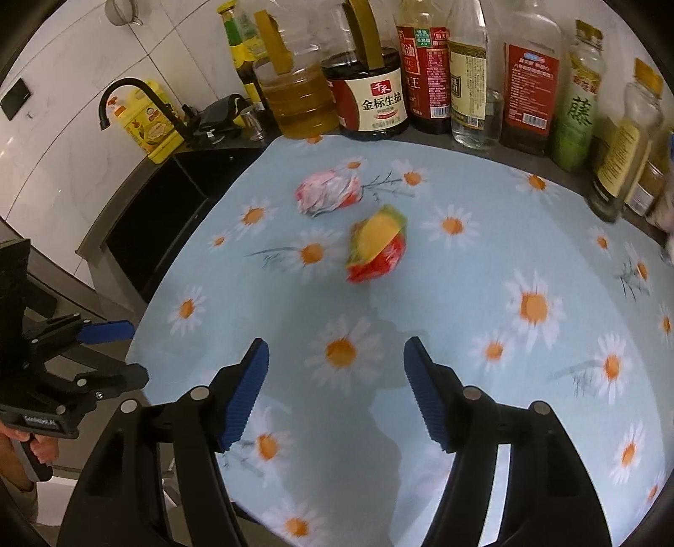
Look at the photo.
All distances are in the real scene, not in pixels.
- spatial distance pixel <331, 279> to pixel <315, 400>: 0.101 meters
- depth difference (pixel <199, 237> farther than pixel <315, 400>): 0.127 meters
- pixel <331, 279> distance to camera: 0.223 meters
- distance from pixel <228, 143> to pixel <447, 176>: 0.420 meters
- depth reading for pixel <447, 176>: 0.242 meters
- closer: pixel <387, 306> or pixel <164, 120>: pixel <387, 306>
- viewer distance to pixel <228, 143>: 0.437 meters
